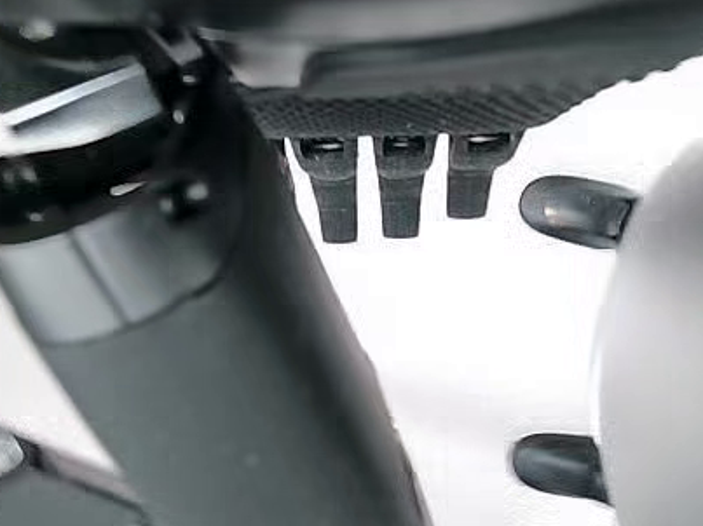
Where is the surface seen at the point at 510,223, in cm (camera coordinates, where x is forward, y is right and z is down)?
(57.9, 17.2, -4.3)

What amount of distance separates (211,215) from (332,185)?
0.310 feet

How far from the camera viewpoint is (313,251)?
7.3cm

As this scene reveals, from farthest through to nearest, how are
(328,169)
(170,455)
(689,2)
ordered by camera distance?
1. (328,169)
2. (170,455)
3. (689,2)

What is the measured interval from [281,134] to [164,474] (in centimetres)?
5.4

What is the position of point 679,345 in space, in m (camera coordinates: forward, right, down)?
(0.102, 0.063, 0.016)

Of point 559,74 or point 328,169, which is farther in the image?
point 328,169

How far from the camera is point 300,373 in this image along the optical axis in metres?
0.07

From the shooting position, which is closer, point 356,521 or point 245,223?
point 245,223

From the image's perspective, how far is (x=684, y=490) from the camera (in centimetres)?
12.5

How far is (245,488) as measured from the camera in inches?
2.91

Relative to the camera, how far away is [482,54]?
0.06m

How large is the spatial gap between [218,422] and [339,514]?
0.098 ft

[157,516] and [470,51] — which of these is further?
[157,516]

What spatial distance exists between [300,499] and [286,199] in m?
0.04

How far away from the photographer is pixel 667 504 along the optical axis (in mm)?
129

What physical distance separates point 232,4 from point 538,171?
1.856 ft

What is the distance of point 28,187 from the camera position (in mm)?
60

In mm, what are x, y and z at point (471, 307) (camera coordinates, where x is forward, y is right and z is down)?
(592, 135, 50)

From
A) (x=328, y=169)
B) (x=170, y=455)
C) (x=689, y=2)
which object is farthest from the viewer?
(x=328, y=169)

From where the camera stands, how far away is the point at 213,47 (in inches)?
2.27

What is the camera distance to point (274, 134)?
0.08 m

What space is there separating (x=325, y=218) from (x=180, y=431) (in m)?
0.11
